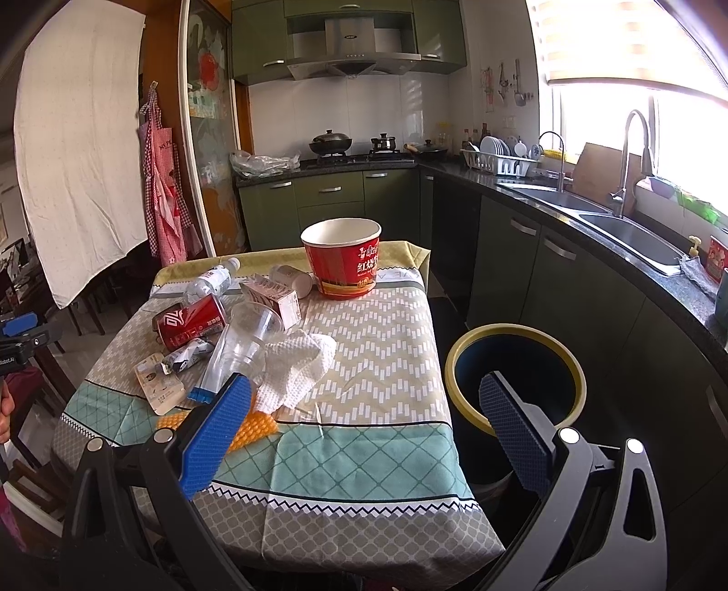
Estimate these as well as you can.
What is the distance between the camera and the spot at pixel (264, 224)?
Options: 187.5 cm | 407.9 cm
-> 187.5 cm
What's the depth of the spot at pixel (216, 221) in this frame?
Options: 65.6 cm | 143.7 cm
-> 143.7 cm
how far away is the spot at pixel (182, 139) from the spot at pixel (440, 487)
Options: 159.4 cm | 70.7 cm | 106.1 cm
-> 159.4 cm
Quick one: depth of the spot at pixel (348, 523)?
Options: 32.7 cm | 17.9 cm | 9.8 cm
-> 17.9 cm
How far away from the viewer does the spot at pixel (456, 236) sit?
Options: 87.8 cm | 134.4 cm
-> 134.4 cm
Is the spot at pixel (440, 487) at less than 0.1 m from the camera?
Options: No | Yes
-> No
